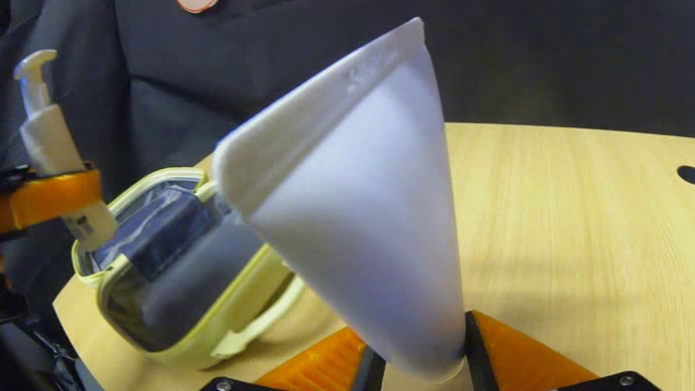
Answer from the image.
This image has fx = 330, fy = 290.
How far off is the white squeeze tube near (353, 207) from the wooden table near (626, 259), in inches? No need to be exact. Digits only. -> 13
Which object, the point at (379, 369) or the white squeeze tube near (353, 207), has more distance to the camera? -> point at (379, 369)
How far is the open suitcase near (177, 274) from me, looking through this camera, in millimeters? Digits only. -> 370
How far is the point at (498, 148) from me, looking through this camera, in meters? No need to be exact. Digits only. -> 0.44
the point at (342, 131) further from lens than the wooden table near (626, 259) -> no
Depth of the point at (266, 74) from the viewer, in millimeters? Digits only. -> 622
